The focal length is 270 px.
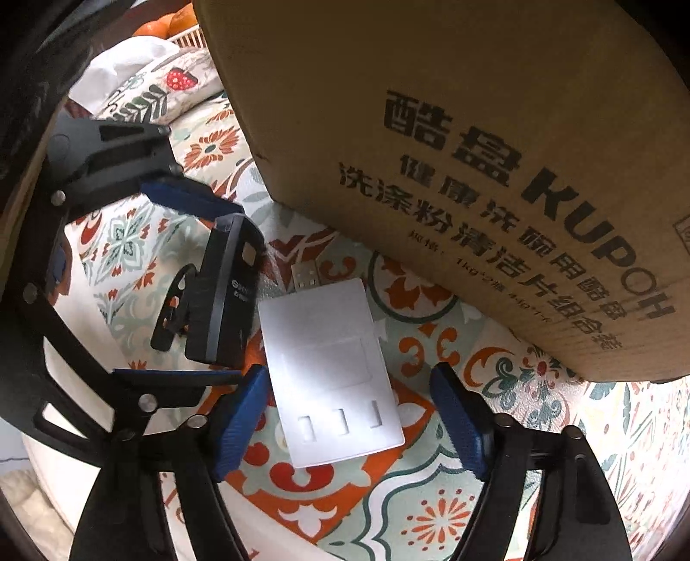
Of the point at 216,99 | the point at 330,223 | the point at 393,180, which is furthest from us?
the point at 216,99

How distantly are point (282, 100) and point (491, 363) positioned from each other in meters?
0.14

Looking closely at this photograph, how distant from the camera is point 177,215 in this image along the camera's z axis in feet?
0.49

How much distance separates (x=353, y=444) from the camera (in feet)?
0.31

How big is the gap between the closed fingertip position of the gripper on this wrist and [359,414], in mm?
32

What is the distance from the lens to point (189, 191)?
10.3cm

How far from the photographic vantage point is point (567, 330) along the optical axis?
8.6 cm

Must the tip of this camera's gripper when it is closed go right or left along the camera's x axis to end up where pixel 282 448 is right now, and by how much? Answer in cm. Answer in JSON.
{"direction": "left", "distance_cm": 3.3}

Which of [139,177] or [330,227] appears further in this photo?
[330,227]

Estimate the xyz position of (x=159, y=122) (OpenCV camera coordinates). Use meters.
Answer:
(-0.185, -0.170, 0.166)

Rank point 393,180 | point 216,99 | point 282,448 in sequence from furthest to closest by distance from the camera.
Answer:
point 216,99 > point 282,448 > point 393,180

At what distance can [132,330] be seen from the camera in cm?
12.6

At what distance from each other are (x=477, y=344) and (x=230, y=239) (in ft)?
0.43

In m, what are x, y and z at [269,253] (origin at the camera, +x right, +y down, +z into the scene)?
(-0.043, -0.024, 0.138)

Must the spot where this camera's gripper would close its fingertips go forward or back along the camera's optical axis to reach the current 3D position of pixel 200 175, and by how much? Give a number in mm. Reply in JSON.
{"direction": "forward", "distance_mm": 28}

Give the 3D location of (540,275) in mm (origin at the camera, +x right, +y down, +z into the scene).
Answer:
(64, -7, 72)

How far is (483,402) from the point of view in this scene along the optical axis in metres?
0.08

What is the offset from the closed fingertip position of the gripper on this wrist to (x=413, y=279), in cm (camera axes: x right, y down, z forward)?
(3.2, -4.5, 0.4)

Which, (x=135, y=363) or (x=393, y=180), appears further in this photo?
(x=135, y=363)

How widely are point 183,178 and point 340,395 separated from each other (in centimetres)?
12.4

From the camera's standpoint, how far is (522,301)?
92mm

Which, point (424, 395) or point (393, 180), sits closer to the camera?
point (393, 180)

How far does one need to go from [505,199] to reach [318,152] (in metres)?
0.06

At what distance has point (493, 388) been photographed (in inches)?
4.53

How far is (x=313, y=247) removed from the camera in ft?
0.46

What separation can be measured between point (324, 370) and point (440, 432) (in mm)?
64

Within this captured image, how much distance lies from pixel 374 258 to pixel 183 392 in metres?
0.11
